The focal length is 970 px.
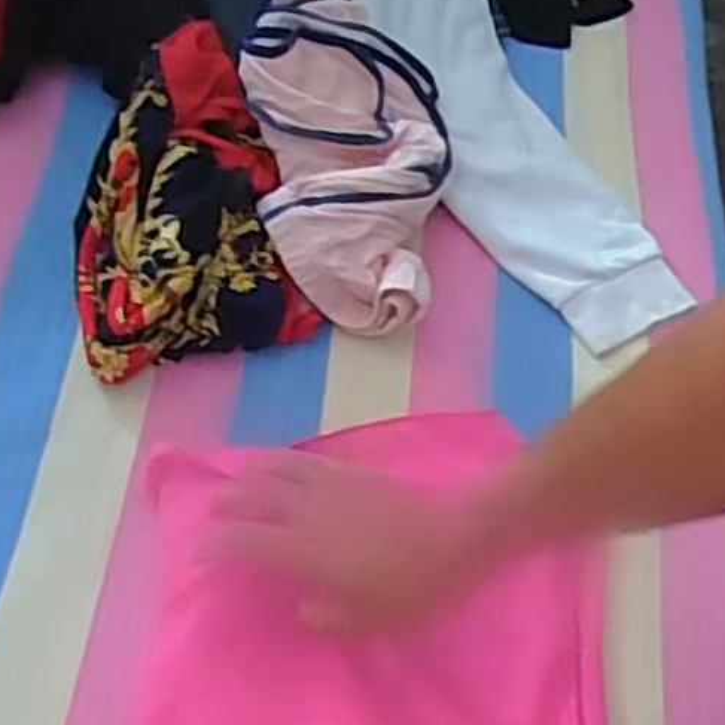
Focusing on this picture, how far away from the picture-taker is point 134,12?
734mm

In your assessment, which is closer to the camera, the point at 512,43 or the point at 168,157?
the point at 168,157

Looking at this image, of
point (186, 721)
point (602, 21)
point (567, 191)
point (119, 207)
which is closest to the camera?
point (186, 721)

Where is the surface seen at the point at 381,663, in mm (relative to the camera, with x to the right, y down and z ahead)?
(11, 166, 529)

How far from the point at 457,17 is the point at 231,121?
201 mm

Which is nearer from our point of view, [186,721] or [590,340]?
[186,721]

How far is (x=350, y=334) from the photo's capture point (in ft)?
2.145

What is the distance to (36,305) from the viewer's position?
664 mm

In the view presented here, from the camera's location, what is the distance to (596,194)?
0.733m

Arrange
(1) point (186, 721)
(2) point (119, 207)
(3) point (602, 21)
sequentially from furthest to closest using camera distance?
(3) point (602, 21) → (2) point (119, 207) → (1) point (186, 721)

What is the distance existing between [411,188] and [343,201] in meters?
0.048

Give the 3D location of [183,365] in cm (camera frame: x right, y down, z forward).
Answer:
(-11.4, 0.2, 62.3)

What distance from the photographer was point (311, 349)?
64.5 centimetres

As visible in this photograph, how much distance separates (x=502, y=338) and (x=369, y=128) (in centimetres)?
17.1

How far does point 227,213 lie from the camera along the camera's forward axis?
628 millimetres

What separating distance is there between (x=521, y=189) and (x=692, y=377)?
0.377 meters

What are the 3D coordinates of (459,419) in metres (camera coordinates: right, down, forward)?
(0.062, 0.037, 0.625)

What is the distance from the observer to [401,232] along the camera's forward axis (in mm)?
650

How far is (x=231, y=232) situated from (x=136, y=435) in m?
0.142

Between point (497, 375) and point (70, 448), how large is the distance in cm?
29.8

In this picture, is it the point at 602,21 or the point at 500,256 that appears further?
the point at 602,21

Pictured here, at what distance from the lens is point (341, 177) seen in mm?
630

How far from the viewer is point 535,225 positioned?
2.307 feet
